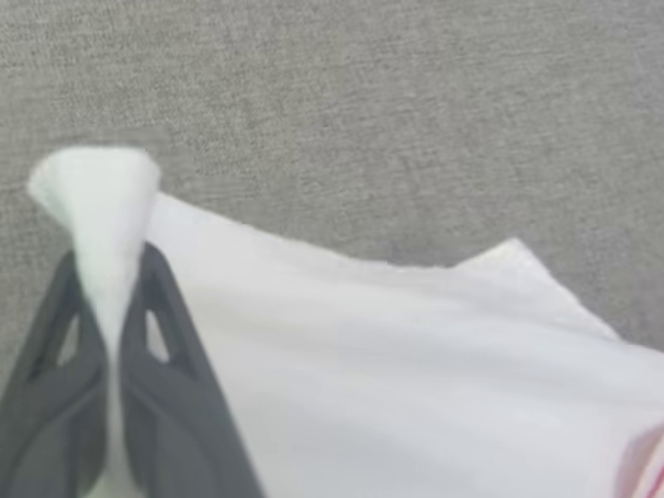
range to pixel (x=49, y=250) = 17.4 cm.
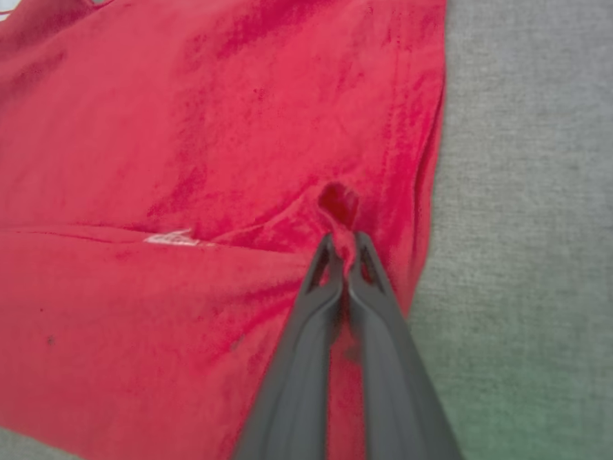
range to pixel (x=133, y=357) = 12.3 cm.
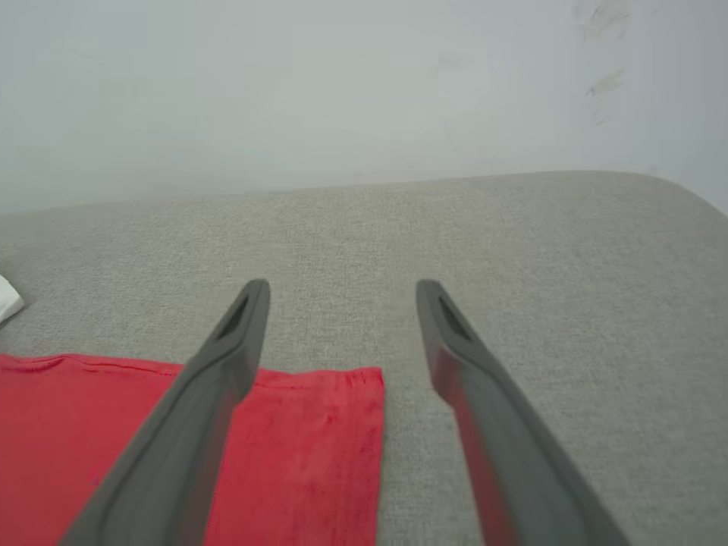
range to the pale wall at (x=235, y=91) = 49.7 cm.
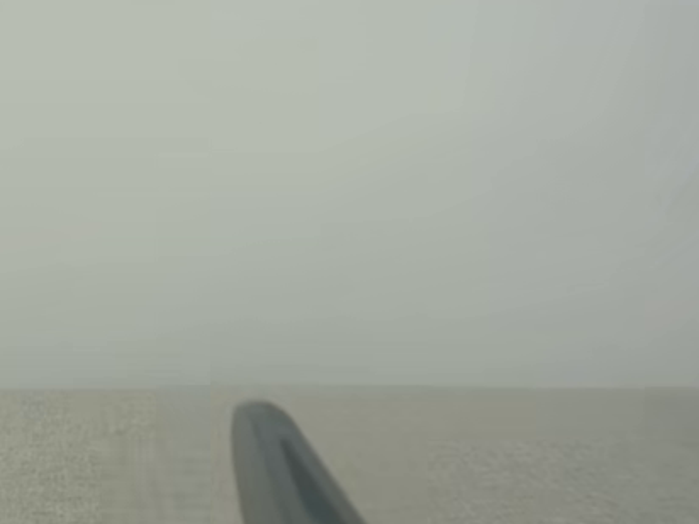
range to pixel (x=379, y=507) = 36.1 cm.
